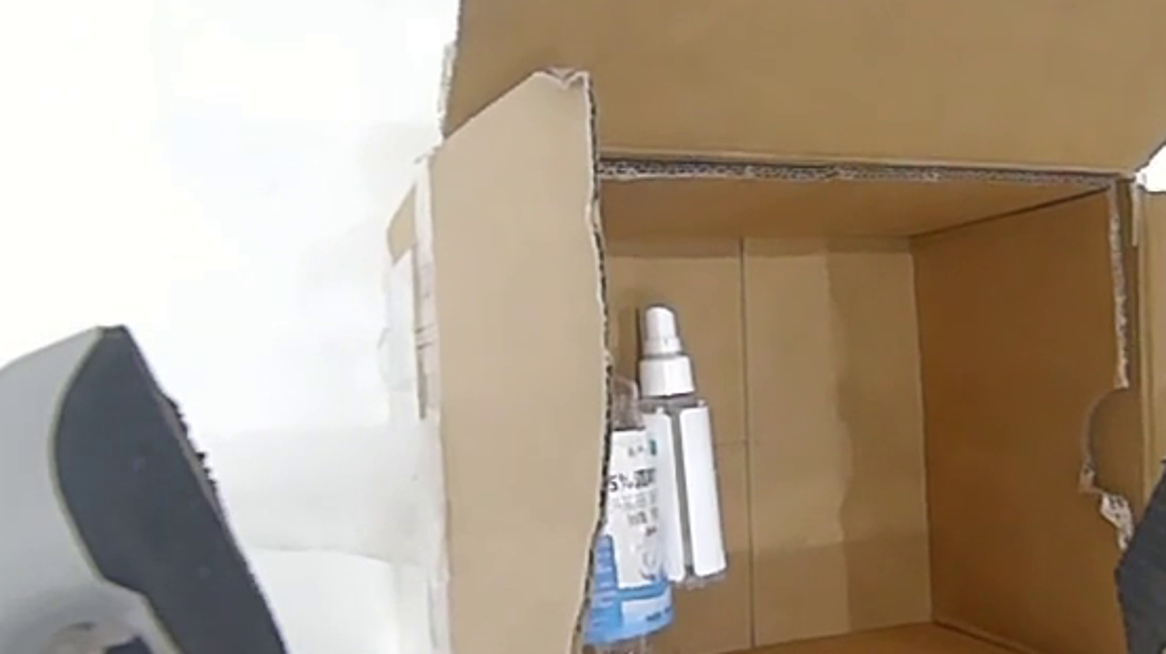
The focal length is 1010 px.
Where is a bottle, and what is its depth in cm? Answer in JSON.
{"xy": [668, 390], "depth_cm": 49.7}
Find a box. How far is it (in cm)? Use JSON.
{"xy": [845, 104], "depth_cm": 35.9}
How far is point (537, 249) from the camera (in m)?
0.239
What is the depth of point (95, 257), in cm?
43.0
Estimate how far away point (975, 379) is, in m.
0.535
